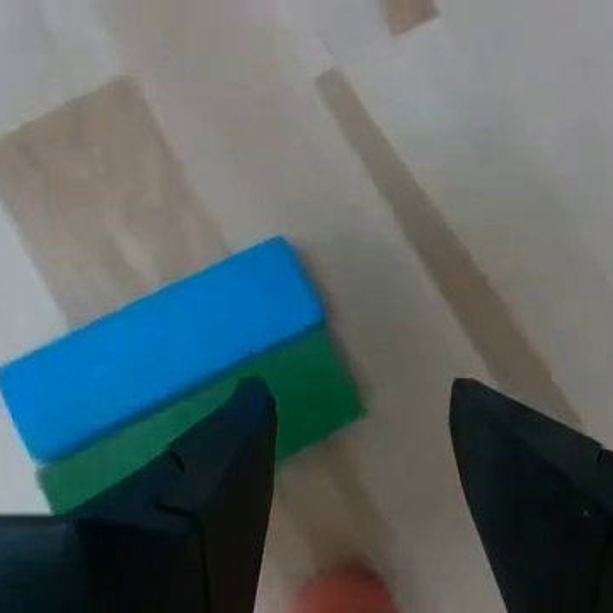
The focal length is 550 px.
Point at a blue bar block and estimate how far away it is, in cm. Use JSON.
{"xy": [104, 375], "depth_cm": 12.8}
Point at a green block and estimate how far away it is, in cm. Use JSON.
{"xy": [300, 368], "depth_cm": 13.2}
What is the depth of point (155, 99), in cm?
15.1
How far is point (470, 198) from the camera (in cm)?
15.4
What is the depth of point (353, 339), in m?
0.147
